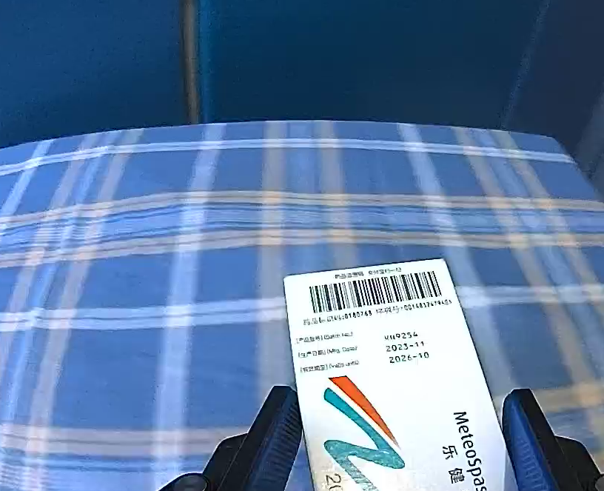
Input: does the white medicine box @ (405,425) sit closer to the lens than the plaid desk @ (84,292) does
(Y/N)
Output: Y.
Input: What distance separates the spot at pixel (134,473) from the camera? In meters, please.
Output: Somewhere near 0.17 m.
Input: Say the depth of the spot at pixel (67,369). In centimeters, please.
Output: Approximately 20 cm.
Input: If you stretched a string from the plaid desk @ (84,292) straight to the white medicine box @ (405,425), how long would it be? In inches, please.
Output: 8 in or so.
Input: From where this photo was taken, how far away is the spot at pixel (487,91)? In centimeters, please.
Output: The spot at pixel (487,91) sits about 60 cm away.
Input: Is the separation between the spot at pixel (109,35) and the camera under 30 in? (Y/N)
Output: Y.
